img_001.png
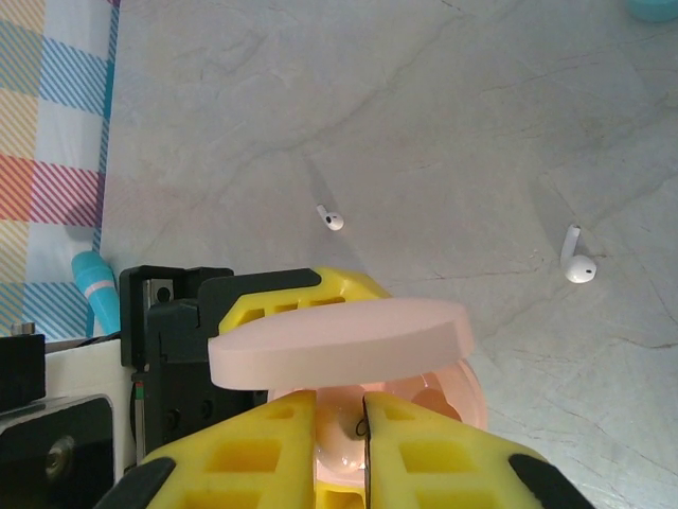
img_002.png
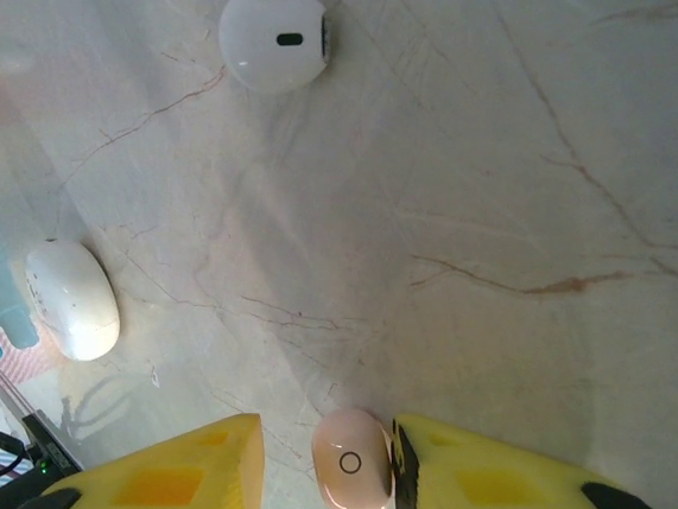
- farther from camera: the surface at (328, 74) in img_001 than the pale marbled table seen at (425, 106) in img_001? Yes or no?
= yes
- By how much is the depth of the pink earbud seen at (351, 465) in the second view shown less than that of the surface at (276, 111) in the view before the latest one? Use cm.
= 30.6
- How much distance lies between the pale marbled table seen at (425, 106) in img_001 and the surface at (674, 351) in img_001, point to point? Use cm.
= 21.0
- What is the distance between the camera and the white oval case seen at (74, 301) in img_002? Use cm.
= 16.0
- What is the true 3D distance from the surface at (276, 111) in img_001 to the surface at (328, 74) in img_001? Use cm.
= 6.4
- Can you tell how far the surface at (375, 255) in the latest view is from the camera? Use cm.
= 8.1
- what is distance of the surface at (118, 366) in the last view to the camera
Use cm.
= 20.2
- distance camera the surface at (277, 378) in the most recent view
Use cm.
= 11.6
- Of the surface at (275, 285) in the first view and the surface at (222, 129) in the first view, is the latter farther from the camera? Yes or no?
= yes
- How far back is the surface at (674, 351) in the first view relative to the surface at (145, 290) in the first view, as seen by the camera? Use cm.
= 6.5
